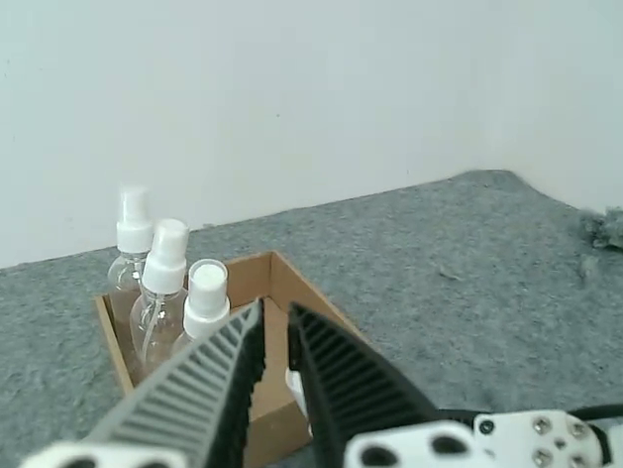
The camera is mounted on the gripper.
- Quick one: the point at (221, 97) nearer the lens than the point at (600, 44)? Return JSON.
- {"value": true}
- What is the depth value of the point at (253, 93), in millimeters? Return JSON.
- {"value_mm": 557}
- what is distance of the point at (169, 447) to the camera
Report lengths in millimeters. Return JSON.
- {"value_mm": 76}
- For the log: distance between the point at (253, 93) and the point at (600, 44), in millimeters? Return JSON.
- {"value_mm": 550}
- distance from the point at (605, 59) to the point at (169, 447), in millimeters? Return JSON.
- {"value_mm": 838}
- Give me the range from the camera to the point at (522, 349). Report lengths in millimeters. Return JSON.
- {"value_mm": 453}
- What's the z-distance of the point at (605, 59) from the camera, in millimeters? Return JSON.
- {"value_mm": 692}
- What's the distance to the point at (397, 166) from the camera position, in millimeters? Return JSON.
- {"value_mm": 760}
